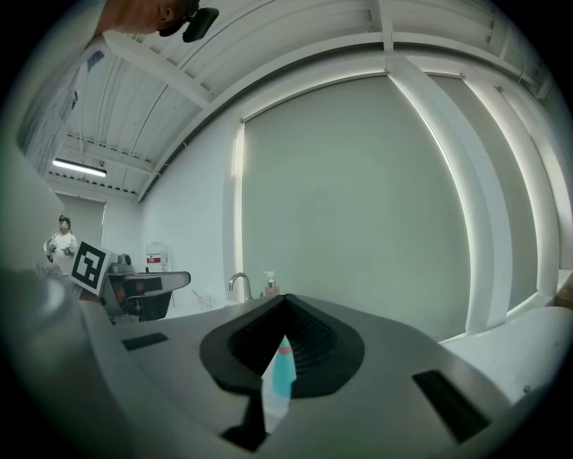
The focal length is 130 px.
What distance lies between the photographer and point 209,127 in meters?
1.309

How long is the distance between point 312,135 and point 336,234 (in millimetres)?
741

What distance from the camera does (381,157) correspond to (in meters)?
0.668

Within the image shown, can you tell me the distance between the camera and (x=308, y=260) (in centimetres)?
79.7

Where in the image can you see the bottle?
(282,369)

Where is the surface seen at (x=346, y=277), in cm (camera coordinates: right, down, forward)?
(33.5, 27.2, 69.2)

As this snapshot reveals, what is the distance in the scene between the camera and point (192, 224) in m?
1.117

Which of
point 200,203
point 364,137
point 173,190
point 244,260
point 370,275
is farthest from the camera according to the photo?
point 173,190

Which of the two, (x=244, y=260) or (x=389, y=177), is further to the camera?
(x=244, y=260)

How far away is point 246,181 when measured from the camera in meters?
1.097

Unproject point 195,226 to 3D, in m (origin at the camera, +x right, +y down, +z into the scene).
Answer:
(-0.824, -0.020, 1.092)

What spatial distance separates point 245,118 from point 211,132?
430 millimetres

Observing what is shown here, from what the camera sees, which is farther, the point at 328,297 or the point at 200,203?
the point at 200,203

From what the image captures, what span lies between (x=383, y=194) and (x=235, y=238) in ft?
3.420

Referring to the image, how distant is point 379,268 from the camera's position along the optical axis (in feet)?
2.054

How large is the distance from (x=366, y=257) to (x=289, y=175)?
0.724 meters

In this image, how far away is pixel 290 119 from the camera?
0.987 m

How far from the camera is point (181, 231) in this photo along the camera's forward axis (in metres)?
1.226
